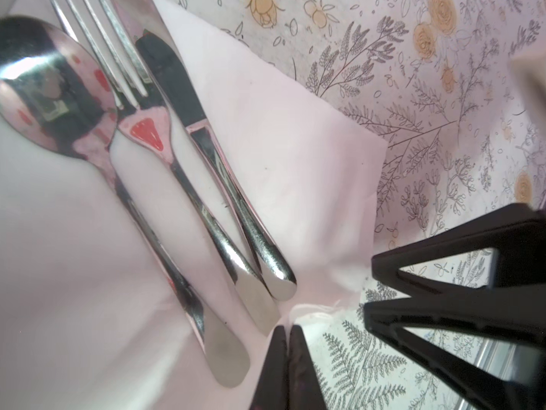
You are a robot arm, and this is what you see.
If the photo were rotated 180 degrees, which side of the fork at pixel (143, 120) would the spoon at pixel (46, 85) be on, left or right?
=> Right.
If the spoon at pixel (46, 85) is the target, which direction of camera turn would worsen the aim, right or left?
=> Right.
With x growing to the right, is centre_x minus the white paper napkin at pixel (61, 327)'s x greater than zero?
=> Yes.
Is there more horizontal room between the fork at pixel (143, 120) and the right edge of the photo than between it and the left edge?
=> Yes.
